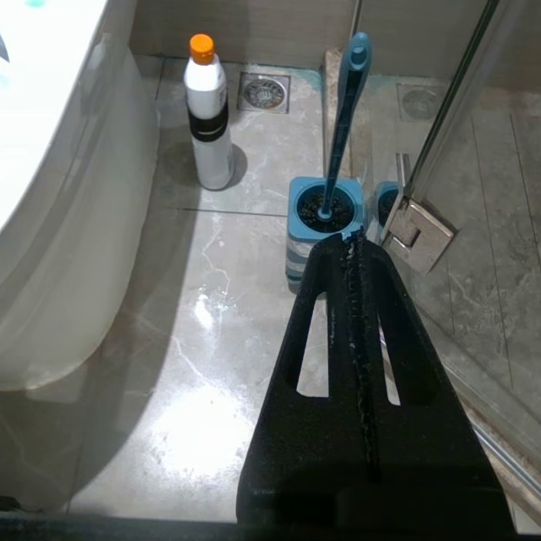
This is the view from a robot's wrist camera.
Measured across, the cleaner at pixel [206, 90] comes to 5.6 cm.
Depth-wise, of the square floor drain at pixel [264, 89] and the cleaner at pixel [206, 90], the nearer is the cleaner.
